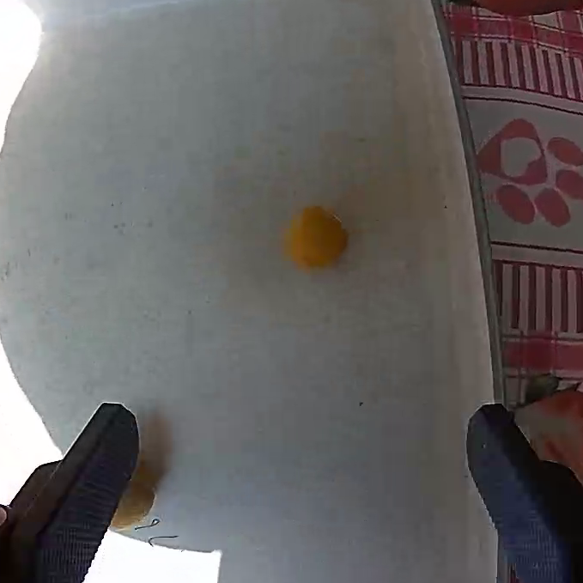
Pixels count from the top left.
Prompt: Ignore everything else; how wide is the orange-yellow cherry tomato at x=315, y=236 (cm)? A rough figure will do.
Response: It measures about 2 centimeters.

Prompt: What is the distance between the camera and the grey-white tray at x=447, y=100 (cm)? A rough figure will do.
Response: Roughly 17 centimeters.

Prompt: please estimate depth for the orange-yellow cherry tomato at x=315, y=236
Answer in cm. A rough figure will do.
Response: It's roughly 17 centimeters from the lens.

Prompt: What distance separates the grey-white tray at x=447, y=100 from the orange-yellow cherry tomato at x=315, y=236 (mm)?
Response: roughly 68 millimeters

